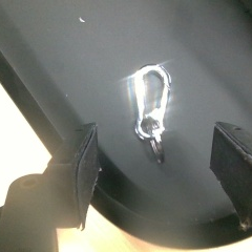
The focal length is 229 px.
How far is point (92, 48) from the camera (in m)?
0.150
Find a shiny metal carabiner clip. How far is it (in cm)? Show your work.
Location: (152, 107)
Edges: (151, 65), (151, 148)
Apparent size = 148 - 65 = 83 px
True size ~ 5.5 cm
Distance = focal length * true size / apparent size = 229 * 5.5 / 83 = 15.2 cm
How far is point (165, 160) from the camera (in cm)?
15.0
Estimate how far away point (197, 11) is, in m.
0.151
